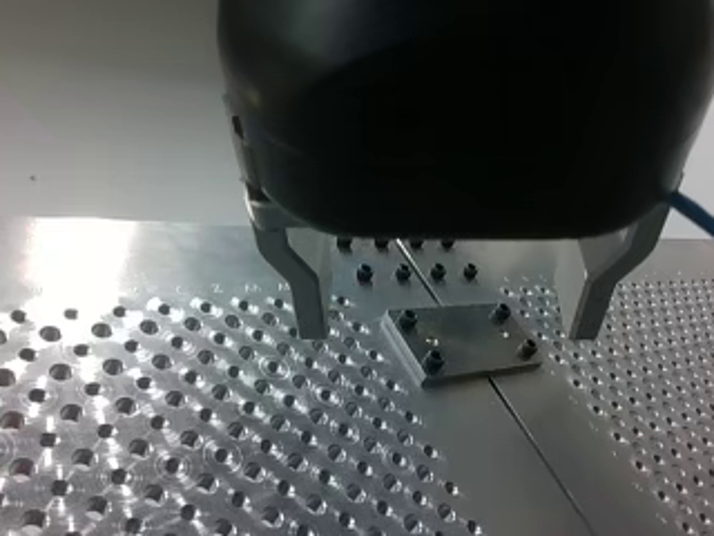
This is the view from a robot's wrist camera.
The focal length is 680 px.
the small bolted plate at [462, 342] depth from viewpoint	15.4 in
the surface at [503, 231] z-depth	3.5 in
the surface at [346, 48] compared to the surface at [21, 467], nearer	The surface at [346, 48]
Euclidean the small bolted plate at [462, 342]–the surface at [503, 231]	12.1 in
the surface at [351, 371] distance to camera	13.4 in
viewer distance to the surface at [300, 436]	11.7 in
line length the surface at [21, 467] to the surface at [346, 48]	8.7 in
